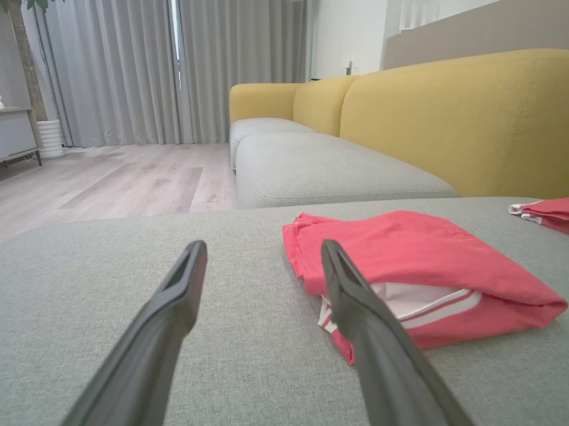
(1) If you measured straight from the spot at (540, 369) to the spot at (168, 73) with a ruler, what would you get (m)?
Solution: 3.853 meters
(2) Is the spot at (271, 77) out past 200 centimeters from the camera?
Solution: yes
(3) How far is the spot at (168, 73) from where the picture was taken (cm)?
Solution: 328.7 centimeters
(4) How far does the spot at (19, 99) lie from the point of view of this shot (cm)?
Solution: 255.5 centimeters
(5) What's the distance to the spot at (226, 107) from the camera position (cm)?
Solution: 352.8 centimeters
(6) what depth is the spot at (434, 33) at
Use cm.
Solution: 138.3 centimeters
